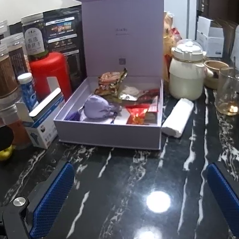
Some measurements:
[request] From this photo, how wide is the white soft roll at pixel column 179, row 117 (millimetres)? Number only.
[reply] 44
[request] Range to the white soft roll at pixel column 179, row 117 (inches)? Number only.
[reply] 16.5
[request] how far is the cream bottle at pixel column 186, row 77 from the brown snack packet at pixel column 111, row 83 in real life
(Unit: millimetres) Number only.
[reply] 188
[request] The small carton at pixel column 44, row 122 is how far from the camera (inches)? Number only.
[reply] 13.8
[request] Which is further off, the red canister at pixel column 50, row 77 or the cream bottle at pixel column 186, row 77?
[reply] cream bottle
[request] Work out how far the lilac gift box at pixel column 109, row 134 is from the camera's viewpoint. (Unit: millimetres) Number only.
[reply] 352
